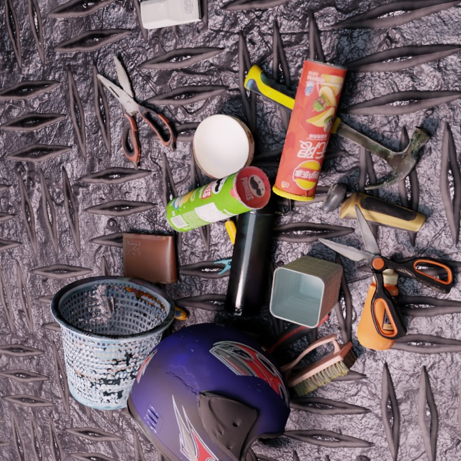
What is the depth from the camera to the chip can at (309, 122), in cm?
98.8
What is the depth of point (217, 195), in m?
1.05
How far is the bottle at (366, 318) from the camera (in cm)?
104.2
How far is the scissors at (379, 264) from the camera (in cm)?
99.9
